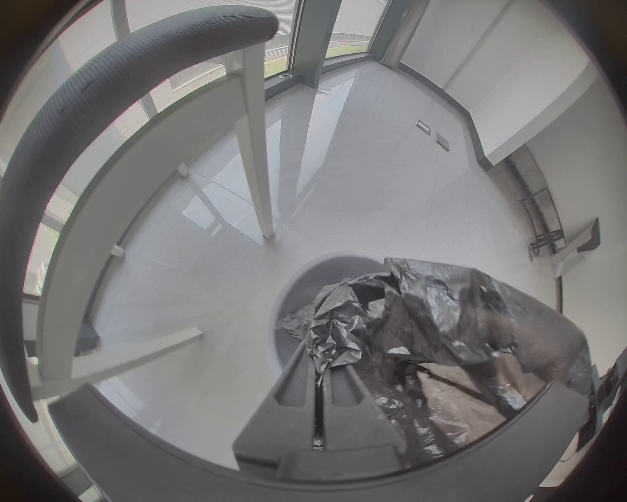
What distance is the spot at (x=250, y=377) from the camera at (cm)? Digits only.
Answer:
36
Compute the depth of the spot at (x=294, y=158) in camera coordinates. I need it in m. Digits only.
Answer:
0.56
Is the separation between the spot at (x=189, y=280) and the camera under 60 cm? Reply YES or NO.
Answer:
YES
